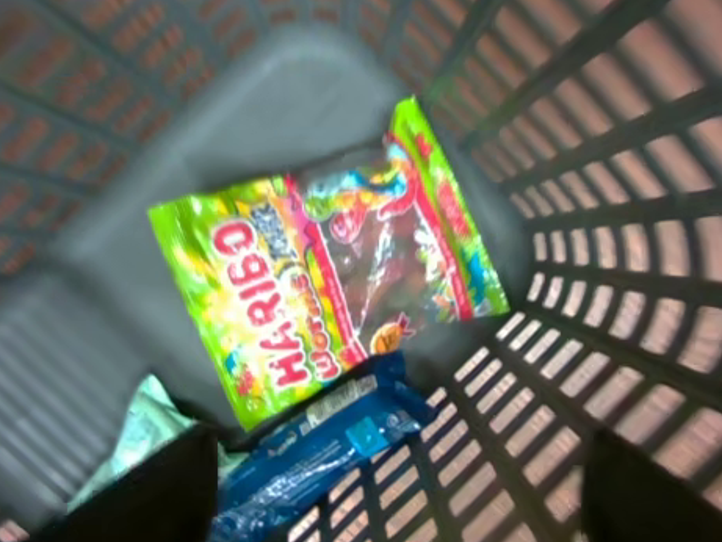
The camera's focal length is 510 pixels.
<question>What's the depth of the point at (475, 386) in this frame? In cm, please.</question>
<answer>Roughly 28.2 cm.</answer>
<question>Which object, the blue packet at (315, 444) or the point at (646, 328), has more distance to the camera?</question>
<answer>The blue packet at (315, 444).</answer>
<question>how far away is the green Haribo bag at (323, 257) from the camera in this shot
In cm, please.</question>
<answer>Roughly 31.4 cm.</answer>
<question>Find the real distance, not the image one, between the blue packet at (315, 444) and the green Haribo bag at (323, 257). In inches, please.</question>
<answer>Roughly 4.4 in.</answer>
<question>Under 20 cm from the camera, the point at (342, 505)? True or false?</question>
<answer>False.</answer>
